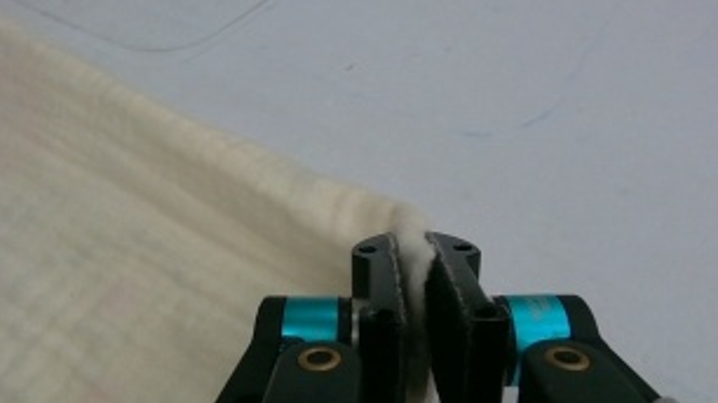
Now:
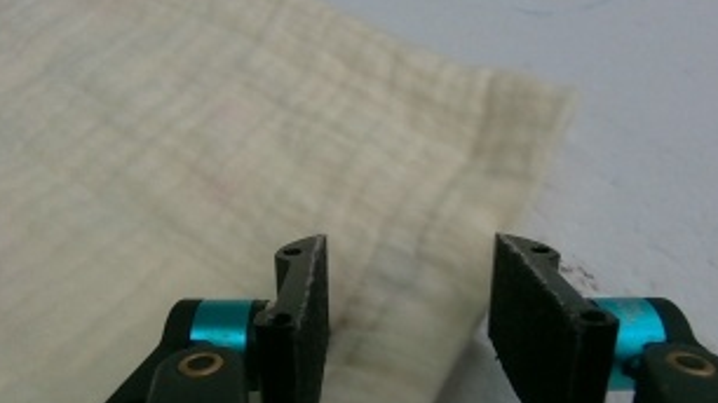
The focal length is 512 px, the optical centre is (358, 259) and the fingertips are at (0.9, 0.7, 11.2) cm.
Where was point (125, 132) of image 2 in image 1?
[10, 329]
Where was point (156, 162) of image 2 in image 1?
[37, 366]
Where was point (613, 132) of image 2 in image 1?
[550, 266]
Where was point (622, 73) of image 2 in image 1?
[560, 197]
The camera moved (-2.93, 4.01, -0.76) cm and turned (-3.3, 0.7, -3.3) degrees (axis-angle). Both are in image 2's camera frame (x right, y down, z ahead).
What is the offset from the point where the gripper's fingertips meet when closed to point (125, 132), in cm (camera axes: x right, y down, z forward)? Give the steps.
In image 1: (10, 329)
Lens distortion: small
Without the rotation = (10, 329) rotated by (3.3, -0.7, 3.3) degrees = (0, 279)
Disparity in y = 279 - 132 = 147 px
Pixels from centre = 279 - 259 = 20 px
Depth = (focal length * move down - pixels from centre * move ahead) / disparity = (512 * 4.01 - 20 * (-0.76)) / 147 = (2053.12 - (-15.2)) / 147 = 2068.32 / 147 = 14.1 cm
Right of the camera = (x - centre x) * depth / focal length = (125 - 358) * 14.1 / 512 = -6.4 cm
Down from the camera = (y - centre y) * depth / focal length = (132 - 259) * 14.1 / 512 = -3.5 cm
Offset = (right, down, depth) - fingertips = (-6.4, -3.5, 14.1) - (0.9, 0.7, 11.2) = (-7.3, -4.2, 2.9) cm
Between the fingers? no
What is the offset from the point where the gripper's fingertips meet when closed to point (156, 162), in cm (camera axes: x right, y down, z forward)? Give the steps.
In image 1: (37, 366)
Lens distortion: small
Without the rotation = (37, 366) rotated by (3.3, -0.7, 3.3) degrees = (26, 318)
Disparity in y = 318 - 162 = 156 px
Pixels from centre = 318 - 259 = 59 px
Depth = (focal length * move down - pixels from centre * move ahead) / disparity = (512 * 4.01 - 59 * (-0.76)) / 156 = (2053.12 - (-44.84)) / 156 = 2097.96 / 156 = 13.4 cm
Right of the camera = (x - centre x) * depth / focal length = (156 - 358) * 13.4 / 512 = -5.3 cm
Down from the camera = (y - centre y) * depth / focal length = (162 - 259) * 13.4 / 512 = -2.5 cm
Offset = (right, down, depth) - fingertips = (-5.3, -2.5, 13.4) - (0.9, 0.7, 11.2) = (-6.2, -3.2, 2.2) cm
Between the fingers? no
